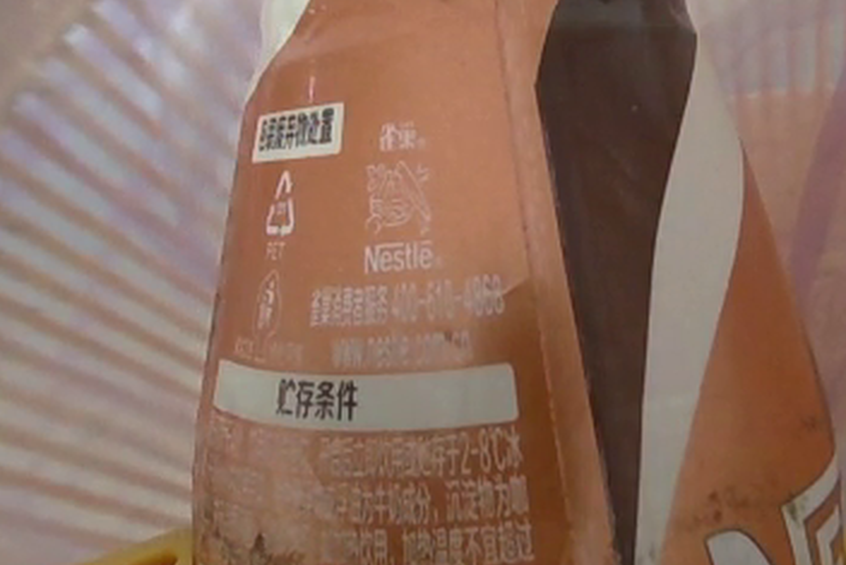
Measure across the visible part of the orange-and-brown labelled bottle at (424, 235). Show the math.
Physical size ≈ 4.0 cm
Edge pixels: (227, 235), (775, 235)
Size in pixels = 775 - 227 = 548 px
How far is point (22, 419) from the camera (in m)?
0.159
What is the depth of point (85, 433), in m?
0.170
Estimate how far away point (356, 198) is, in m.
0.063
